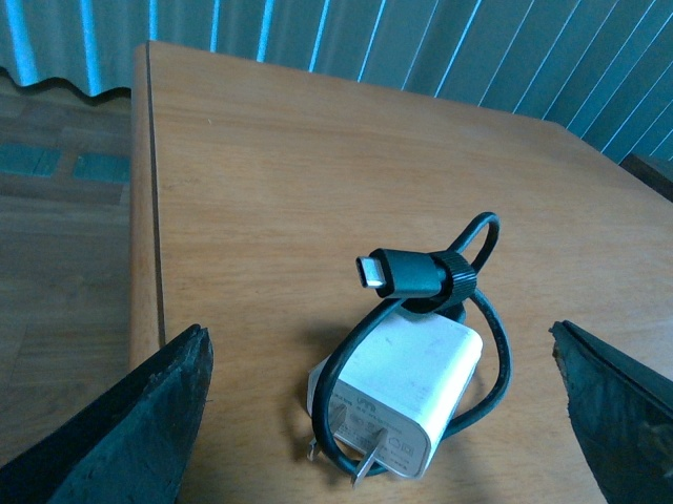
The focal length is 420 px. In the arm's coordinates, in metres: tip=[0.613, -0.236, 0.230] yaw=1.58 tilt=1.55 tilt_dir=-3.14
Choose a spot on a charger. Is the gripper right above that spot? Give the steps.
Charger: at (399, 394)
Going straight down, the gripper lands at: (329, 442)
Offset right in the image ≈ 0.015 m
Offset up in the image ≈ 0.004 m
Image right, in the arm's axes = (cos(yaw), sin(yaw)) = (cos(1.58), sin(1.58)) = (-0.009, 1.000)
Image up, in the arm's axes = (-sin(yaw), cos(yaw)) = (-1.000, -0.009)
Move = offset right × image right + offset up × image up = 0.015 × (-0.009, 1.000) + 0.004 × (-1.000, -0.009) = (-0.004, 0.015) m
Goal = tip + move = (0.613, -0.236) + (-0.004, 0.015) = (0.609, -0.221) m
Length of the move = √((-0.004)² + 0.015²) = 0.016 m
Lined up (within 0.02 m)? 0.016 < 0.02, so yes
